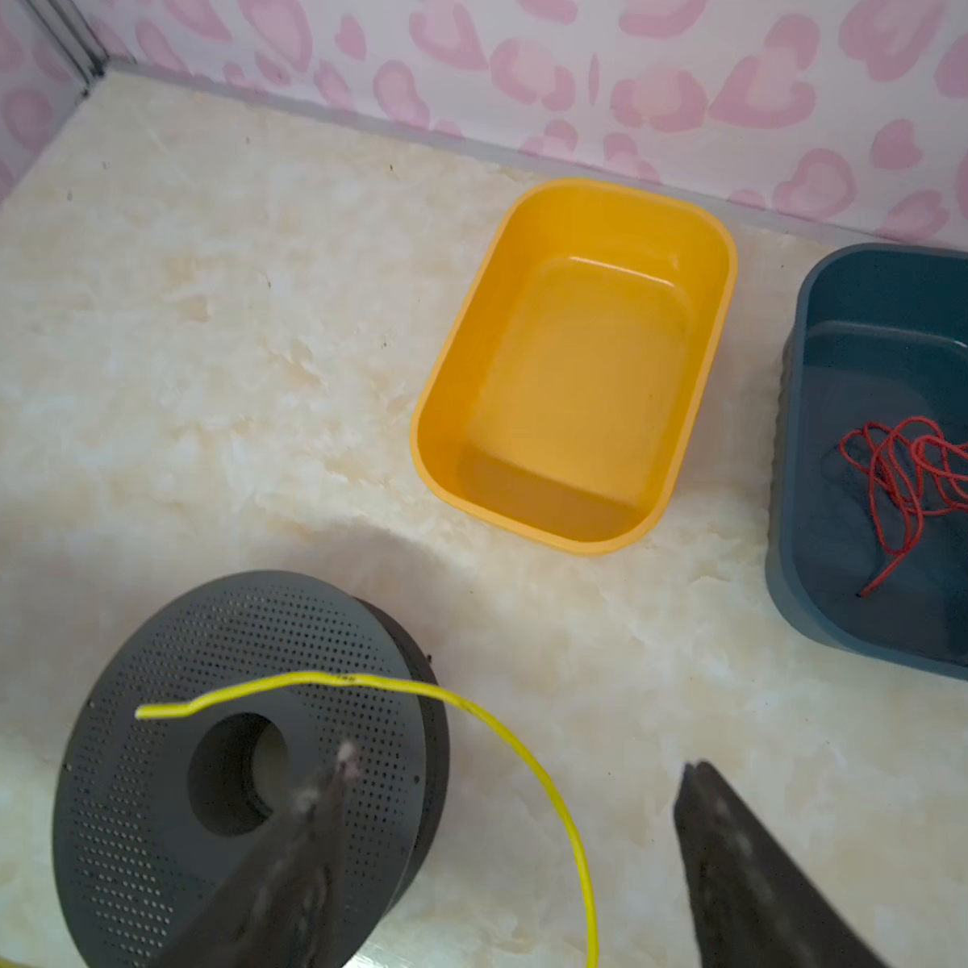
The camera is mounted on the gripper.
**Question:** If the blue bin seen at (956,337) were pushed a little toward the left edge of the frame, would it get farther from the centre?
**Answer:** no

**Question:** Looking at a transparency of this image from its reverse side, is the dark grey perforated spool to the right or left?
**Answer:** right

